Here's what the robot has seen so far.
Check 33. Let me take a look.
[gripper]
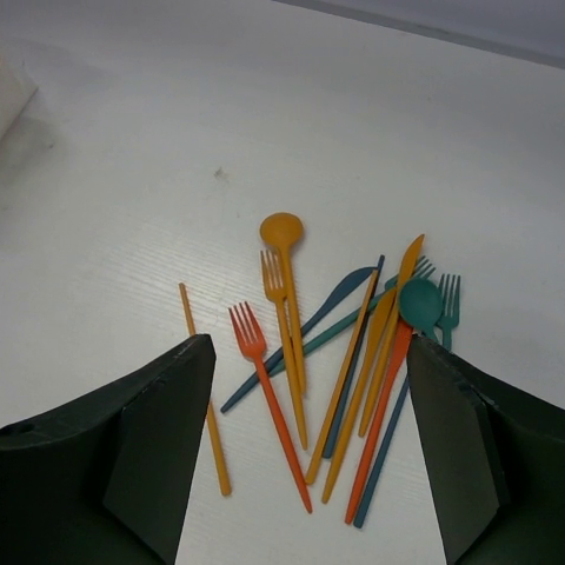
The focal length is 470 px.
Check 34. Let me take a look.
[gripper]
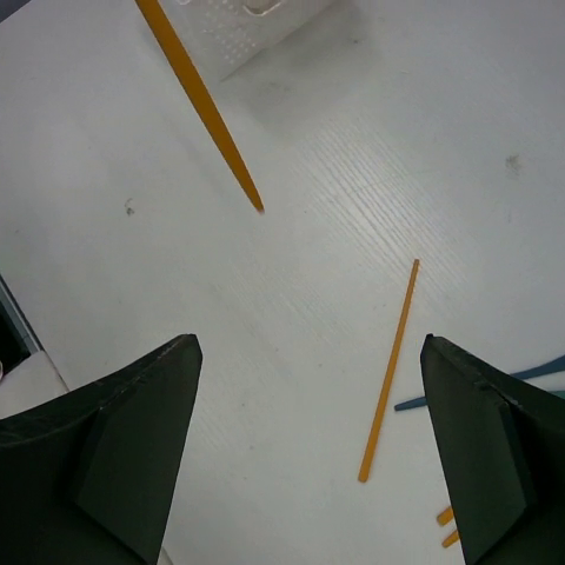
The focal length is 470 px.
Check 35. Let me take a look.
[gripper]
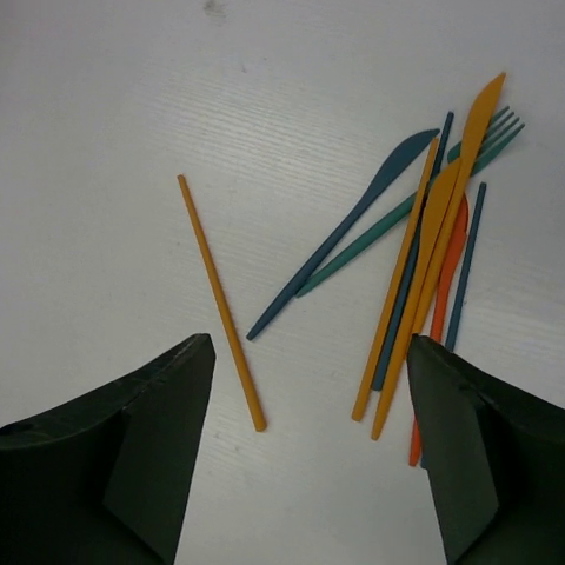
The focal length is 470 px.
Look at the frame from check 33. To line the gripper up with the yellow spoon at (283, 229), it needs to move 2.5 cm to the left.
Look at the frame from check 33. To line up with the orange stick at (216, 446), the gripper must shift left.
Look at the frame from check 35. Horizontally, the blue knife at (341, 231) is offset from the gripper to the right.
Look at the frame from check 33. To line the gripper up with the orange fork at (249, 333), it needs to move 5.2 cm to the left.
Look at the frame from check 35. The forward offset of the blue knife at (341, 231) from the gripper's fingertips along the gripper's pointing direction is 14.5 cm.
